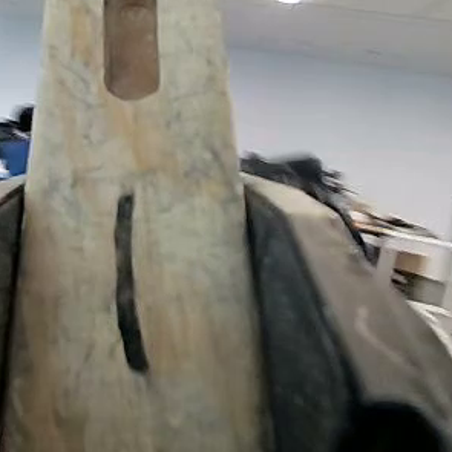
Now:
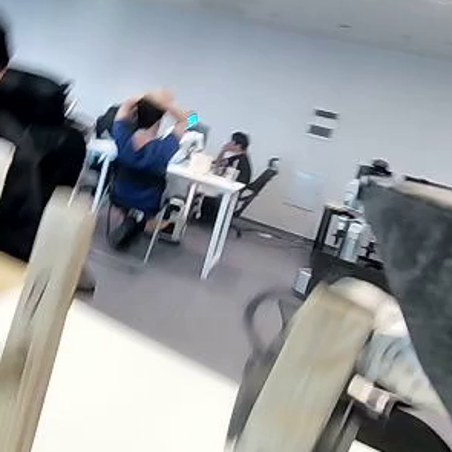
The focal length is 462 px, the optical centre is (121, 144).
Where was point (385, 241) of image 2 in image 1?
on the gripper
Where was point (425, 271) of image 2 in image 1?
on the gripper
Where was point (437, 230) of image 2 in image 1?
on the gripper
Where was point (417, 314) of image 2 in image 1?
on the gripper
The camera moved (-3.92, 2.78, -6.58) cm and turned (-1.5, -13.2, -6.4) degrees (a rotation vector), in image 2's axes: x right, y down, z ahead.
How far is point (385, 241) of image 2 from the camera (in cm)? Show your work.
In image 1: it moves with the camera, so can't triangulate
Depth by eye ≈ 8.3 cm
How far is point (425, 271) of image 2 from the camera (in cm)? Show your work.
In image 1: it moves with the camera, so can't triangulate
Depth by eye ≈ 7.6 cm
